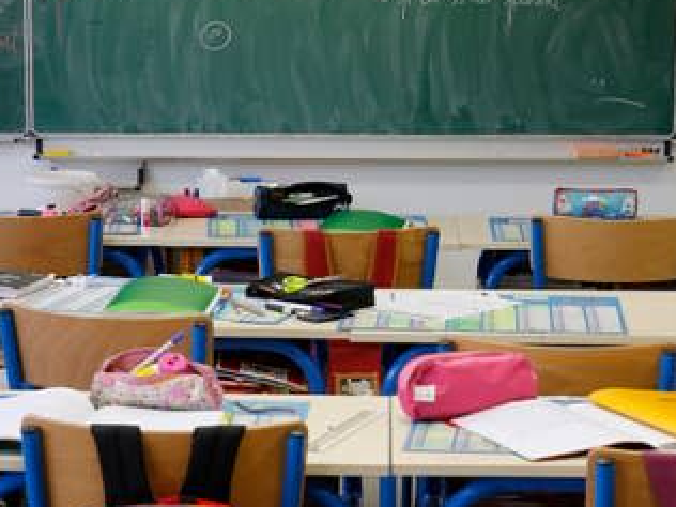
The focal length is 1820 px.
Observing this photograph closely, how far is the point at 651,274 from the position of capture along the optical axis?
5.62 metres

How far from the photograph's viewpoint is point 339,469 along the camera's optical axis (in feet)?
10.7

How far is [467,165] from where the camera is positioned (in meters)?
7.65

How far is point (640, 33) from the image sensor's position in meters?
7.49

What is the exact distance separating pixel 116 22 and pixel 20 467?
4.41 metres

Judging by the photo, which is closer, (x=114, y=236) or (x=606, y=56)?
(x=114, y=236)

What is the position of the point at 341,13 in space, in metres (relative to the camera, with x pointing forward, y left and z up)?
(7.51, -0.01, 0.99)

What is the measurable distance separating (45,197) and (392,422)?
13.6 ft

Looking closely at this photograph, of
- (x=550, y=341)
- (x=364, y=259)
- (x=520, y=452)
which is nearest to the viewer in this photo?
(x=520, y=452)

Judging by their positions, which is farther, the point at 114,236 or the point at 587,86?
the point at 587,86

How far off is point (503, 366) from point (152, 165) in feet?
14.0

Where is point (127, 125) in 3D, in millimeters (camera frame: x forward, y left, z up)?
(7569, 876, 533)

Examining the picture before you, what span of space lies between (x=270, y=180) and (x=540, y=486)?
14.0 feet

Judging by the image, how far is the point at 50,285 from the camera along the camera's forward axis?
5.07 meters

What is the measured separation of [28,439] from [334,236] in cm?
231

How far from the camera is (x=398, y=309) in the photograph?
4702 millimetres

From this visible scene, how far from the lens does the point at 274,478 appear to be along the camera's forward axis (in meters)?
3.13

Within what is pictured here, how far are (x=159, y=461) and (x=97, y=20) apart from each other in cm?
469

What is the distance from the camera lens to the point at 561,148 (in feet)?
24.8

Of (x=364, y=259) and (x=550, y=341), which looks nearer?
(x=550, y=341)

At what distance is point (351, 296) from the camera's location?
466 centimetres

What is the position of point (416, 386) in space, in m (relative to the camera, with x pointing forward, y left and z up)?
(3.54, -0.15, -0.26)

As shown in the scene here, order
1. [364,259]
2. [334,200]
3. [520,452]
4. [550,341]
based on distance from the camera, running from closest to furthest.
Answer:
[520,452]
[550,341]
[364,259]
[334,200]
